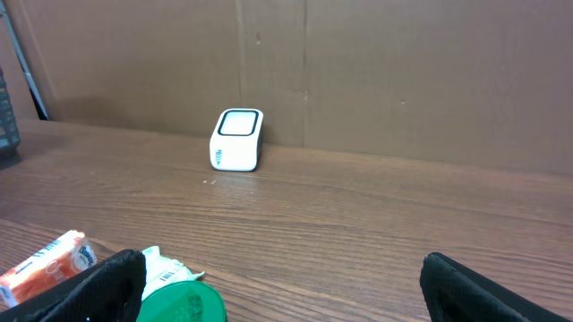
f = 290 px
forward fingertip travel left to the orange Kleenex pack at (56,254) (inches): 4
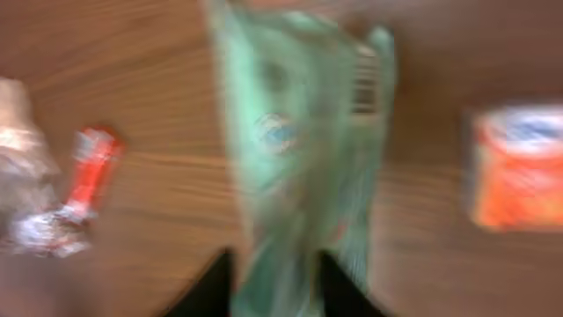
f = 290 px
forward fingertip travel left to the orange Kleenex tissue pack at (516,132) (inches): 3
